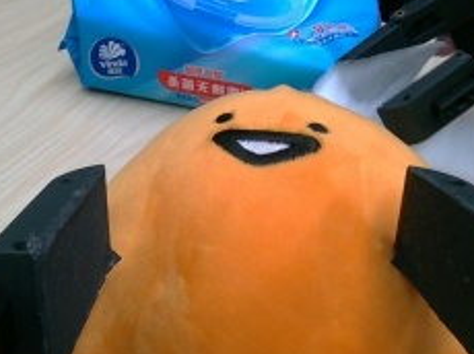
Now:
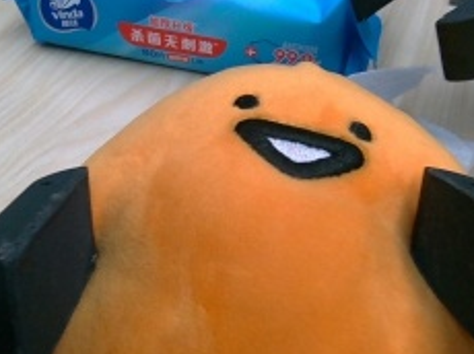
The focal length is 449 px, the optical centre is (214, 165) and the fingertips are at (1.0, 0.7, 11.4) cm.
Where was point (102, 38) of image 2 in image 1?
[142, 84]
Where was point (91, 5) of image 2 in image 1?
[135, 55]
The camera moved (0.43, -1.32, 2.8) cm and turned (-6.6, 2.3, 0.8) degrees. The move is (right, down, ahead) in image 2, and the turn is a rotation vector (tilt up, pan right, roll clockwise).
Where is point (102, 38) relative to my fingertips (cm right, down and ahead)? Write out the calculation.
Same point in image 1: (142, 84)
Lens distortion: small
With the camera's turn undone = (142, 84) rotated by (6.6, -2.3, -0.8) degrees = (120, 30)
Shift in x = 120 - 102 = 18 px
Pixels from centre = 120 - 214 = -94 px
Depth = (focal length · move right - pixels from centre · move ahead) / shift = (449 · 0.43 - (-94) · 2.8) / 18 = (193.07 - (-263.2)) / 18 = 456.27 / 18 = 25.3 cm
Right of the camera = (x - centre x) · depth / focal length = (102 - 214) · 25.3 / 449 = -6.3 cm
Down from the camera = (y - centre y) · depth / focal length = (38 - 165) · 25.3 / 449 = -7.2 cm
Offset = (right, down, depth) - fingertips = (-6.3, -7.2, 25.3) - (1.0, 0.7, 11.4) = (-7.3, -7.9, 13.9) cm
Between the fingers? no
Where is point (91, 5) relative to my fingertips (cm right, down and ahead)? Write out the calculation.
Same point in image 1: (135, 55)
Lens distortion: small
With the camera's turn undone = (135, 55) rotated by (6.6, -2.3, -0.8) degrees = (111, -2)
Shift in x = 111 - 91 = 20 px
Pixels from centre = 111 - 214 = -103 px
Depth = (focal length · move right - pixels from centre · move ahead) / shift = (449 · 0.43 - (-103) · 2.8) / 20 = (193.07 - (-288.4)) / 20 = 481.47 / 20 = 24.1 cm
Right of the camera = (x - centre x) · depth / focal length = (91 - 214) · 24.1 / 449 = -6.6 cm
Down from the camera = (y - centre y) · depth / focal length = (5 - 165) · 24.1 / 449 = -8.6 cm
Offset = (right, down, depth) - fingertips = (-6.6, -8.6, 24.1) - (1.0, 0.7, 11.4) = (-7.6, -9.3, 12.7) cm
Between the fingers? no
